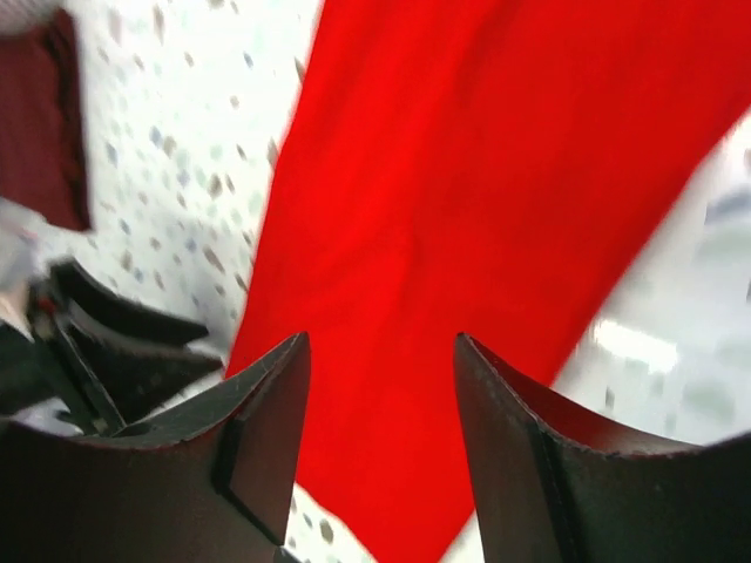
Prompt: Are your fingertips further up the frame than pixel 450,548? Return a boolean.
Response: True

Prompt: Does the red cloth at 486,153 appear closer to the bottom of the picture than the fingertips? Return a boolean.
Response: False

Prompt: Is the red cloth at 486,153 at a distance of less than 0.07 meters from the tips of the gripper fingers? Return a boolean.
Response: False

